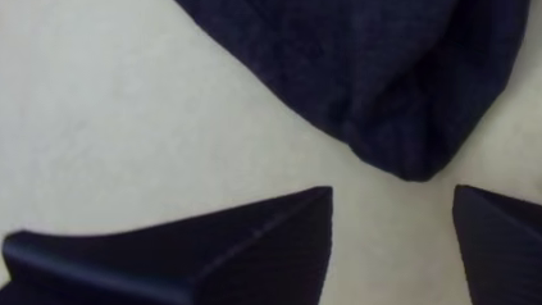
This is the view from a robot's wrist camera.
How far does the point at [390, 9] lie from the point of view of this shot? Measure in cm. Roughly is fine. About 12 centimeters.
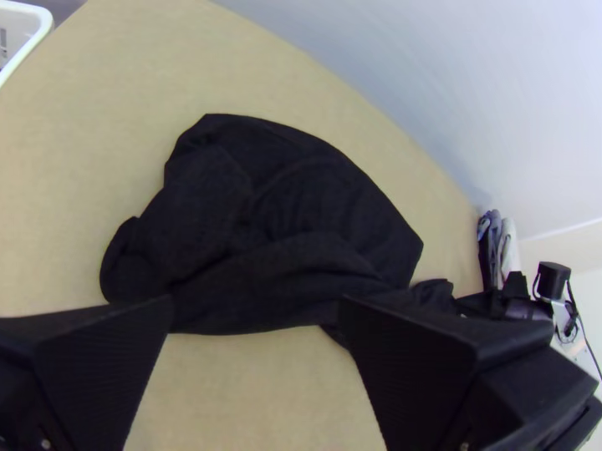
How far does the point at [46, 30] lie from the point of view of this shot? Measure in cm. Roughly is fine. About 17 centimeters.
